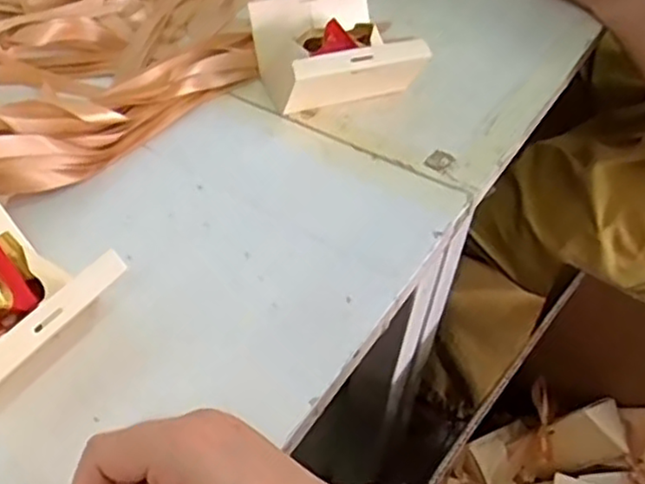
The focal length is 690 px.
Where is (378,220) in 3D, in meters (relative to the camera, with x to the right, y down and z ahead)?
(0.045, -0.018, 0.575)

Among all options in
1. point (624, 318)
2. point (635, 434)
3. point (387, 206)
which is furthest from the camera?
point (635, 434)

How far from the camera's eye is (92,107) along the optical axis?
60.1 centimetres

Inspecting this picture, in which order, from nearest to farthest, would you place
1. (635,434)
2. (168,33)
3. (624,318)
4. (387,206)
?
(387,206), (168,33), (624,318), (635,434)

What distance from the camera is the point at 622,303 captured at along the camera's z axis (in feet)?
2.66

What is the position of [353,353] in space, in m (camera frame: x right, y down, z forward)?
(0.020, 0.078, 0.491)

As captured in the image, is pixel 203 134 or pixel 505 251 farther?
pixel 505 251

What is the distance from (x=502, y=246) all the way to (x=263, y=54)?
41.3cm

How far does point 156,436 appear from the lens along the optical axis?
32.3 centimetres

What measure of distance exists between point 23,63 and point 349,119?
13.36 inches

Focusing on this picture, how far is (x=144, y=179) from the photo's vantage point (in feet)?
1.96

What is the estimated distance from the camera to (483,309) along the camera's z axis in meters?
1.02

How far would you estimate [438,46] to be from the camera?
2.481 feet

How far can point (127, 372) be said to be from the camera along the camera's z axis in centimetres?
46.8

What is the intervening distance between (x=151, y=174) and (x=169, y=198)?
1.31 inches

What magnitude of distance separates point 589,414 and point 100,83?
27.19 inches

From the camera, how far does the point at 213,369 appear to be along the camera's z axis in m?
0.47

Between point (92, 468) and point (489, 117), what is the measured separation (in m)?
0.48

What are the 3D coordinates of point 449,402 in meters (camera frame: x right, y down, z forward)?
(0.202, 0.260, 1.163)

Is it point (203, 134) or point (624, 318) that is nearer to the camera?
point (203, 134)

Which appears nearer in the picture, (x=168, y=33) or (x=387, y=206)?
(x=387, y=206)

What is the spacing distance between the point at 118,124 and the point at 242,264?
0.626ft

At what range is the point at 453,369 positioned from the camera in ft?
3.63
